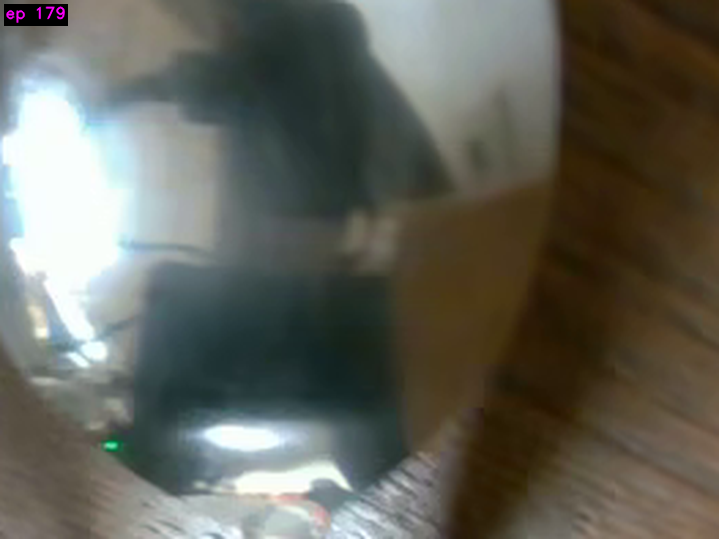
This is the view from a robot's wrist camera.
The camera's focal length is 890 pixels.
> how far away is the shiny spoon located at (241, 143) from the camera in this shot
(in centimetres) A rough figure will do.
It's about 6 centimeters away.
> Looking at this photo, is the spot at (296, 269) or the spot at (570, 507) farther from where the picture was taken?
It would be the spot at (570, 507).
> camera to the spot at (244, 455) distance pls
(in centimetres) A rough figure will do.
Roughly 6 centimeters from the viewpoint.
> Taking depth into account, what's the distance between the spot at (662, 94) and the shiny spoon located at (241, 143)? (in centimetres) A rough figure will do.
Looks like 4 centimeters.
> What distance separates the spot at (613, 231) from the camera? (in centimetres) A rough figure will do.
Depth: 8 centimeters.
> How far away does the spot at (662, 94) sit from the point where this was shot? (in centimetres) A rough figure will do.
7 centimeters from the camera.
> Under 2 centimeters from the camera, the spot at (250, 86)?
no
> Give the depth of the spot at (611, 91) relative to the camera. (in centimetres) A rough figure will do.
The spot at (611, 91) sits about 7 centimeters away.
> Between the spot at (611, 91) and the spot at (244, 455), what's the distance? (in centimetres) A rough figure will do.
Just about 4 centimeters.
